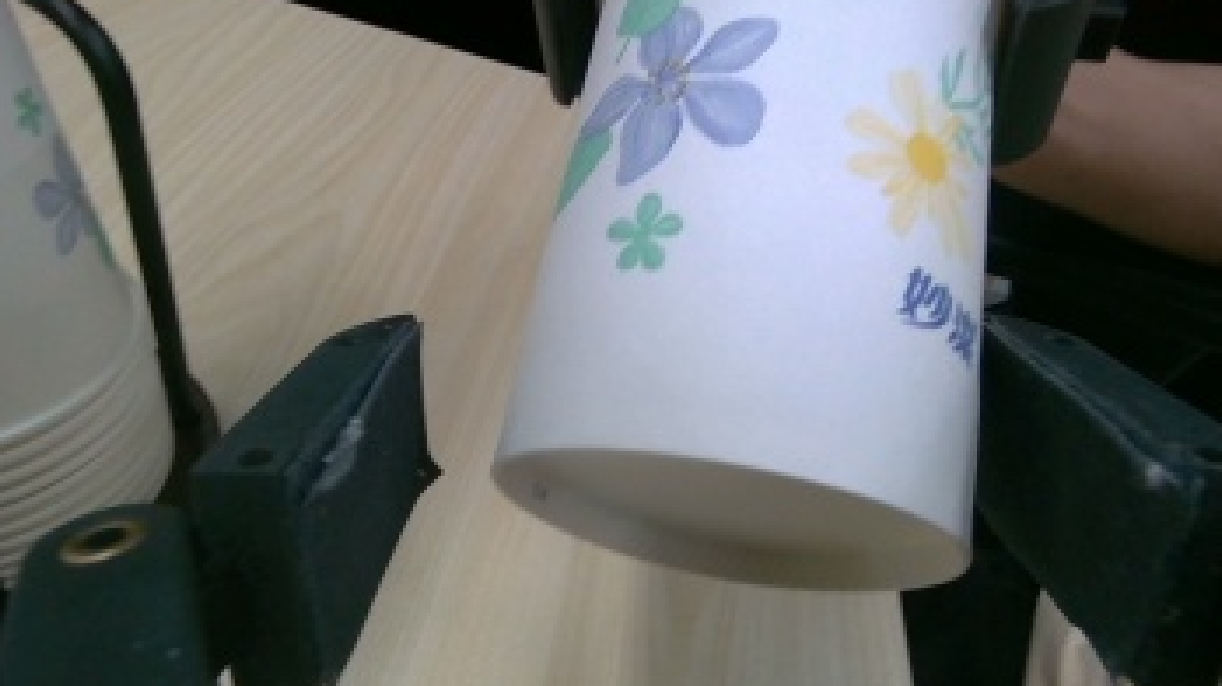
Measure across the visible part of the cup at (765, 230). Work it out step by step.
Real size ~ 5.0 cm
Opposite edges: (558, 216), (984, 246)
Size in the image = sqrt((984 - 558)**2 + (246 - 216)**2) = 427 px
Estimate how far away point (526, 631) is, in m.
0.212
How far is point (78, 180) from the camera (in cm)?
15.4
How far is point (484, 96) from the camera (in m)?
0.445
